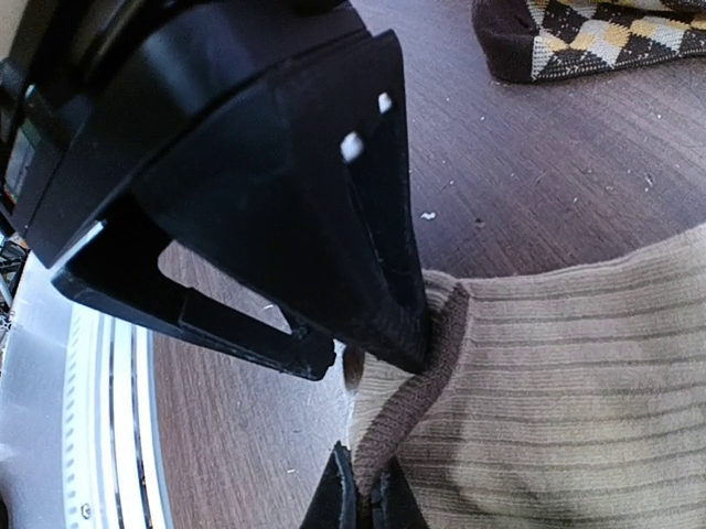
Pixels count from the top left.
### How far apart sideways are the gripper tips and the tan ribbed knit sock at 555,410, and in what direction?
Something like 4.6 cm to the right.

